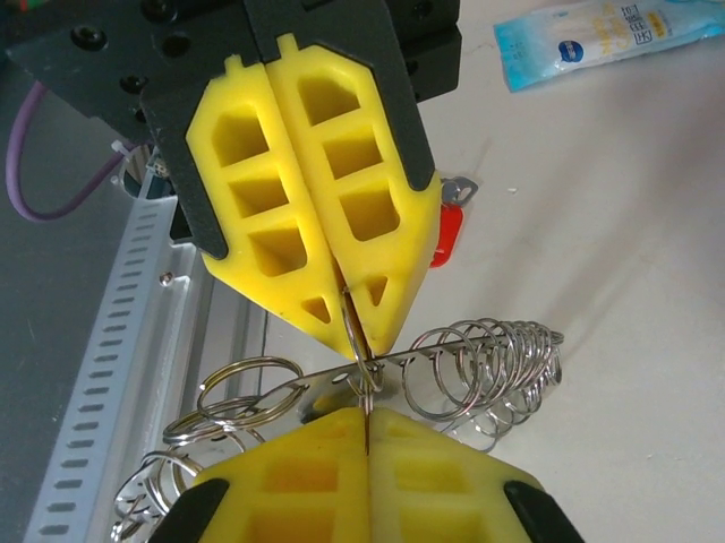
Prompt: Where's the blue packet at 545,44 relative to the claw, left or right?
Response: right

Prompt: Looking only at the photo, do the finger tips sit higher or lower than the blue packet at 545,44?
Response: lower

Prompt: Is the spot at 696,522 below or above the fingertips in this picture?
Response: below

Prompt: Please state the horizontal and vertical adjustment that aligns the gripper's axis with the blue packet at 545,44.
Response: right 0.140 m, then up 0.076 m

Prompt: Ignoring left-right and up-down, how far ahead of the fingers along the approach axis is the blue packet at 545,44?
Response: 0.319 m

